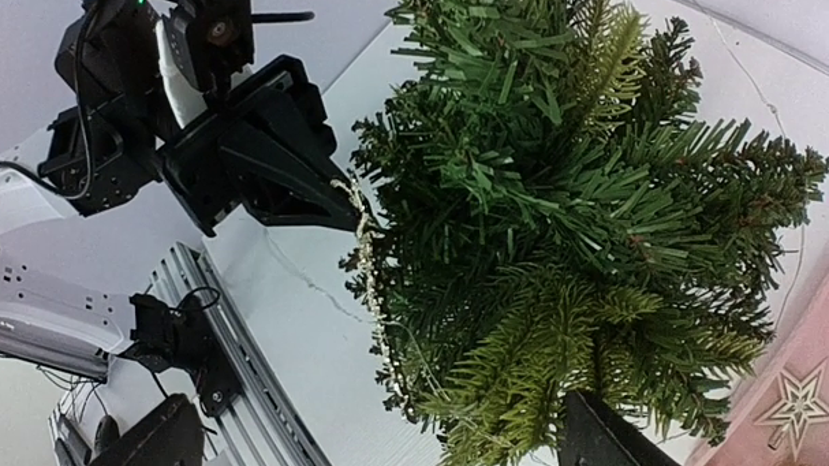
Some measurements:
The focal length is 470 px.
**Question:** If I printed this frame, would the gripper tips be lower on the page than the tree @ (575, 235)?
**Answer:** Yes.

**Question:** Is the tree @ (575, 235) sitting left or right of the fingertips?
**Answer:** right

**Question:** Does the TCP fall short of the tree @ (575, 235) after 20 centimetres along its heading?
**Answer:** No.

